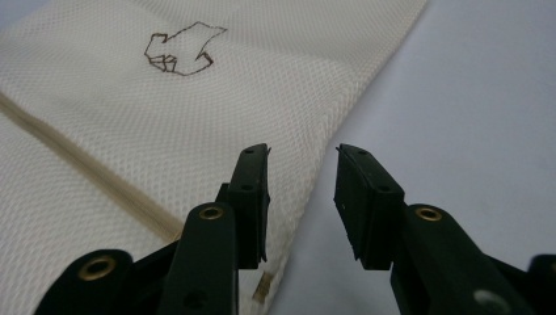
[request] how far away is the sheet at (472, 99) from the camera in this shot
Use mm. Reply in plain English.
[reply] The camera is 198mm from the sheet at (472, 99).
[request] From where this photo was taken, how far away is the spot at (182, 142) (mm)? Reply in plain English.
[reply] The camera is 174mm from the spot at (182, 142).
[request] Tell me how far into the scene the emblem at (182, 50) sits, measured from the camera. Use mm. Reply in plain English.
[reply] About 226mm.
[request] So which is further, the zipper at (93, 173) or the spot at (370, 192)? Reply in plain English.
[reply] That would be the zipper at (93, 173).
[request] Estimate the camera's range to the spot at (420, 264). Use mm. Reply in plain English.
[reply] Estimated at 61mm.
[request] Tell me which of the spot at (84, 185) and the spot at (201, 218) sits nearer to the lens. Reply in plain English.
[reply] Going with the spot at (201, 218).
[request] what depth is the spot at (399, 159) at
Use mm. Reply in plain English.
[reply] That's 171mm.
